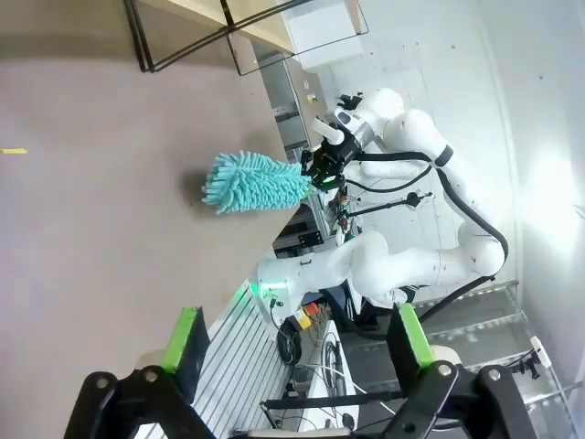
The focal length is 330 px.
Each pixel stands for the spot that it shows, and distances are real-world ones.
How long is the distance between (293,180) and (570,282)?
10.273 feet

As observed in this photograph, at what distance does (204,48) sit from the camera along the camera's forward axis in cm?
65.4

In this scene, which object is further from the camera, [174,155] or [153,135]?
[174,155]

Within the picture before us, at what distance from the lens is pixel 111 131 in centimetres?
37.5

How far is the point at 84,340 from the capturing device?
28.0cm

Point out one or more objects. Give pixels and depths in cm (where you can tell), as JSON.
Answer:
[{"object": "shelves", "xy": [248, 27]}, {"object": "turquoise fluffy duster", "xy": [251, 181], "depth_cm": 56.5}]

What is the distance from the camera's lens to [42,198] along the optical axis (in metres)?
0.266

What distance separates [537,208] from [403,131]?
10.020 feet

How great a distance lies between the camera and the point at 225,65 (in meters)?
0.741

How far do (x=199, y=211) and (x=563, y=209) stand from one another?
3.153m

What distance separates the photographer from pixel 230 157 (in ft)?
1.794

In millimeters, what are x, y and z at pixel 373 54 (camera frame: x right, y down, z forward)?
(853, -1786, 3108)

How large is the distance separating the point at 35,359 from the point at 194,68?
0.584 metres

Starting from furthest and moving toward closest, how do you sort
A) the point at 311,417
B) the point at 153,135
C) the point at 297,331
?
the point at 297,331 → the point at 311,417 → the point at 153,135

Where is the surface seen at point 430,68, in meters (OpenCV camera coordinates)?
(1.462, -1.646, 3.023)

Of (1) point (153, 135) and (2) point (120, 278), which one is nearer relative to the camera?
(2) point (120, 278)

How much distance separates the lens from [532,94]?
231.8cm

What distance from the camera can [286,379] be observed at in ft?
3.381
